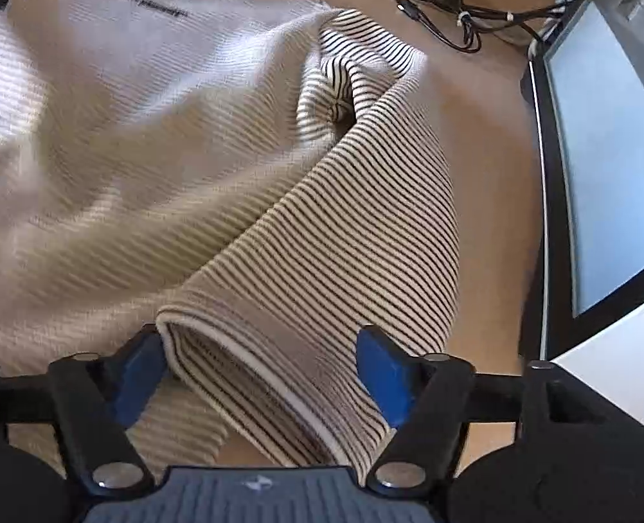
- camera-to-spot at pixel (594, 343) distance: 21cm
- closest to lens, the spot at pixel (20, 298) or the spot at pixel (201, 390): the spot at pixel (201, 390)
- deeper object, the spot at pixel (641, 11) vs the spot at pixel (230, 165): the spot at pixel (641, 11)
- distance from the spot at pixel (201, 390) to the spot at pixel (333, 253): 7cm
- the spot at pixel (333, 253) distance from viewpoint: 17cm
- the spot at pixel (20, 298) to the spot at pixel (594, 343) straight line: 26cm
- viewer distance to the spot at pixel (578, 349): 22cm
